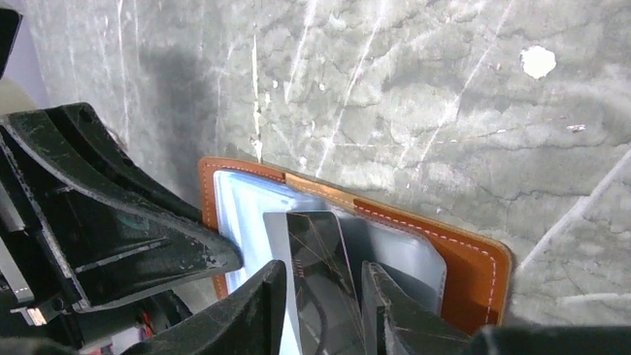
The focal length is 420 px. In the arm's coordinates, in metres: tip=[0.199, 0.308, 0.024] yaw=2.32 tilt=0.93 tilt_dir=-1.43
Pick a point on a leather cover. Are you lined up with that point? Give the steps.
Leather cover: at (474, 254)
Spot straight below the gripper: (341, 264)
Gap right in the picture ≈ 0.047 m
Gap up in the picture ≈ 0.018 m
Picture right, in the arm's axes = (cos(yaw), sin(yaw)) = (cos(2.32), sin(2.32)) = (-0.681, 0.732)
Picture up, in the arm's axes = (-sin(yaw), cos(yaw)) = (-0.732, -0.681)
Move = gap right × picture right + gap up × picture up = 0.047 × (-0.681, 0.732) + 0.018 × (-0.732, -0.681) = (-0.045, 0.022) m
Target = tip + move = (0.199, 0.308) + (-0.045, 0.022) = (0.154, 0.330) m
Length of the move = √((-0.045)² + 0.022²) = 0.050 m
Lined up (within 0.02 m)? 0.050 ≥ 0.02, so no
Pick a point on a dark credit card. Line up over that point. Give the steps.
Dark credit card: at (331, 335)
Spot straight below the gripper: (341, 264)
Gap right in the picture ≈ -0.004 m
Gap up in the picture ≈ -0.034 m
Picture right, in the arm's axes = (cos(yaw), sin(yaw)) = (cos(2.32), sin(2.32)) = (-0.681, 0.732)
Picture up, in the arm's axes = (-sin(yaw), cos(yaw)) = (-0.732, -0.681)
Move = gap right × picture right + gap up × picture up = -0.004 × (-0.681, 0.732) + (-0.034) × (-0.732, -0.681) = (0.028, 0.020) m
Target = tip + move = (0.199, 0.308) + (0.028, 0.020) = (0.227, 0.328) m
Length of the move = √(0.028² + 0.020²) = 0.034 m
Lined up before moving (within 0.02 m)? 0.034 ≥ 0.02, so no
